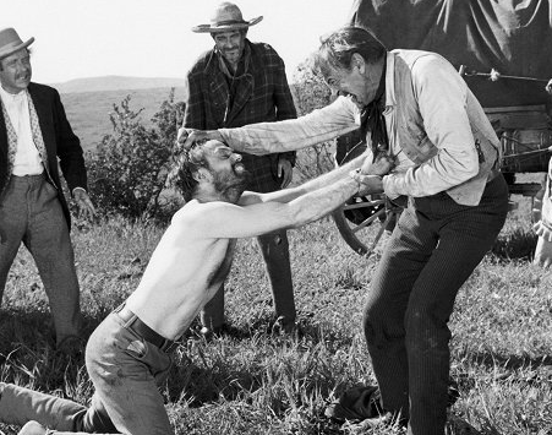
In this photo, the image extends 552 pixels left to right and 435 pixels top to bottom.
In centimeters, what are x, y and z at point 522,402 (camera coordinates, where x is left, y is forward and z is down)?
(-113, 425, 85)

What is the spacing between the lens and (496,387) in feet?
14.5

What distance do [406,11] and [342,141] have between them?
1584mm

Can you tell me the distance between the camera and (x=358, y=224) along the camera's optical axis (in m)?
9.59

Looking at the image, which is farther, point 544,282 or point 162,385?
point 544,282

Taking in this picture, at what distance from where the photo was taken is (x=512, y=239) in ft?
32.6

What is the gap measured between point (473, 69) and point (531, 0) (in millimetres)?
916

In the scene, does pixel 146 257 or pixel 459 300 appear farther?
pixel 146 257

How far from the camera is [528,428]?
4.02 meters

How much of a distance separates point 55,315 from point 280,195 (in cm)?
215

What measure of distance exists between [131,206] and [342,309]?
5.58 m

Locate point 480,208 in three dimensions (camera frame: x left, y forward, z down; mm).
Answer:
(-822, 3705, -34)

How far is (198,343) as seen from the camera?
5.45 metres

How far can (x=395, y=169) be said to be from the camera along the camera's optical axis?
369 centimetres

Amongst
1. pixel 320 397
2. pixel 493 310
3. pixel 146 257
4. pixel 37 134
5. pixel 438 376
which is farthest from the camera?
pixel 146 257

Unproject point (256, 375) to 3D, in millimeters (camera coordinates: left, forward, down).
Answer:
(103, 4808, 826)

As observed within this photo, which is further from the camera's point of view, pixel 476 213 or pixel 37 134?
pixel 37 134

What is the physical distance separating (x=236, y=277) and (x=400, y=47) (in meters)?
3.32

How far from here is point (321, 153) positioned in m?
12.7

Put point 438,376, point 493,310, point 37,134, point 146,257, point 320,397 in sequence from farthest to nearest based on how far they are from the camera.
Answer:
point 146,257
point 493,310
point 37,134
point 320,397
point 438,376

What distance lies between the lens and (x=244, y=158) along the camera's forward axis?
6.01 meters

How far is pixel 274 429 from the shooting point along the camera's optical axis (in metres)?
4.19

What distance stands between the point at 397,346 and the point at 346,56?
1.32 m
